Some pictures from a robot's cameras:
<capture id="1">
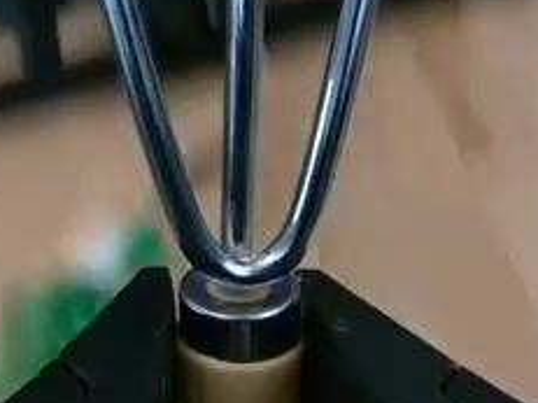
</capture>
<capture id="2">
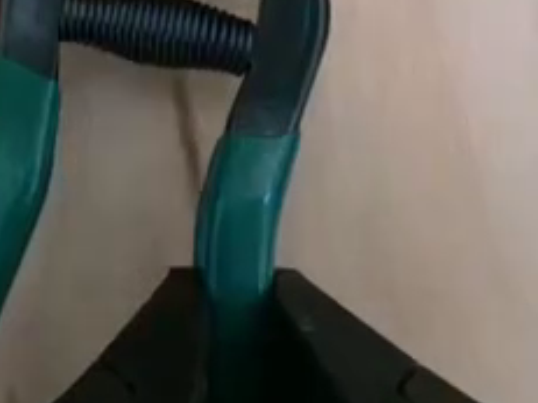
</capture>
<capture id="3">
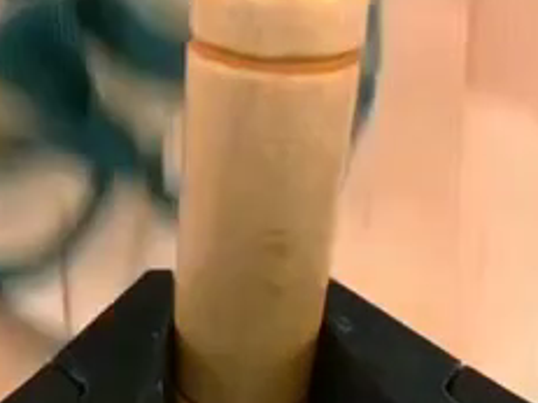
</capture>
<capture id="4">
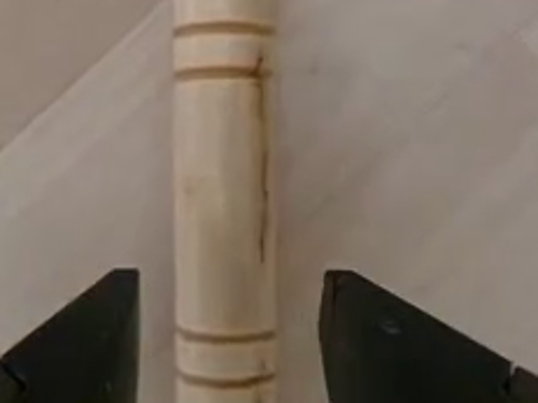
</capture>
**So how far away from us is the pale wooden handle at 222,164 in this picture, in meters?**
0.121 metres.

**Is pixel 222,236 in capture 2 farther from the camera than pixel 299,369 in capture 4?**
No.

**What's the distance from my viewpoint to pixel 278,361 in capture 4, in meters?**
0.139 metres.

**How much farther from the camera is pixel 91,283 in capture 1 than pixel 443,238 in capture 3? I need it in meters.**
0.121 metres.

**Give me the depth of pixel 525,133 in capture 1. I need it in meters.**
0.467 metres.

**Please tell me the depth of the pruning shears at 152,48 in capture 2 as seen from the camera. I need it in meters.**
0.099 metres.

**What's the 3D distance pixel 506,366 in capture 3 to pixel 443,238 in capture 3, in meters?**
0.056 metres.

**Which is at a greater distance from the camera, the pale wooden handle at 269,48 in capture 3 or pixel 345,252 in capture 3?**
Pixel 345,252 in capture 3.

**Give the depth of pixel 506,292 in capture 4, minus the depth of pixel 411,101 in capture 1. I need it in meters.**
-0.379 metres.

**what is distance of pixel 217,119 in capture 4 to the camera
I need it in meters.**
0.120 metres.

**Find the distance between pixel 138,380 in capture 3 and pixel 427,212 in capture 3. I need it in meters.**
0.269 metres.

